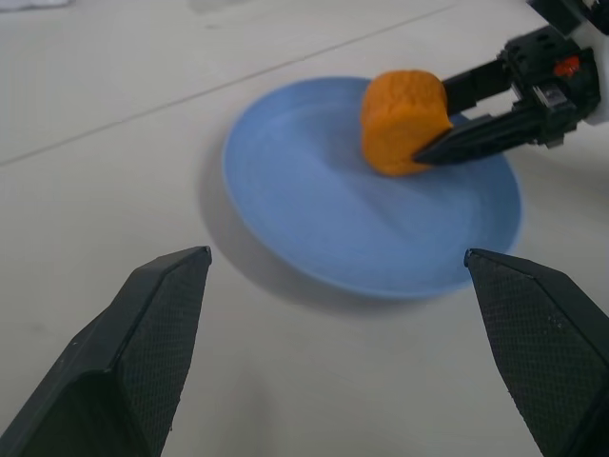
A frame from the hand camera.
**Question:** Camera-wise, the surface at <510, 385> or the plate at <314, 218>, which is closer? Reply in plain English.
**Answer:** Out of the surface at <510, 385> and the plate at <314, 218>, closest to the camera is the surface at <510, 385>.

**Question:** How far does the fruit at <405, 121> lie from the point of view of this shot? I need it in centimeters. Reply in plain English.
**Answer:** The camera is separated from the fruit at <405, 121> by 23.9 cm.

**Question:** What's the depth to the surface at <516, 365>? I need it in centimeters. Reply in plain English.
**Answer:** In this image, the depth of the surface at <516, 365> is roughly 7.9 cm.

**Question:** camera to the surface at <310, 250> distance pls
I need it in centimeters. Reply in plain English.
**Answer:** From the lens, the surface at <310, 250> is about 21.9 cm away.

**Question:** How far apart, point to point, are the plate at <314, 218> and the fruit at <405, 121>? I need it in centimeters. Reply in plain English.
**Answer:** Measured point to point, the plate at <314, 218> and the fruit at <405, 121> are 8.5 cm apart.

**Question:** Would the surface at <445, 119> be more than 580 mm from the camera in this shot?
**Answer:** no

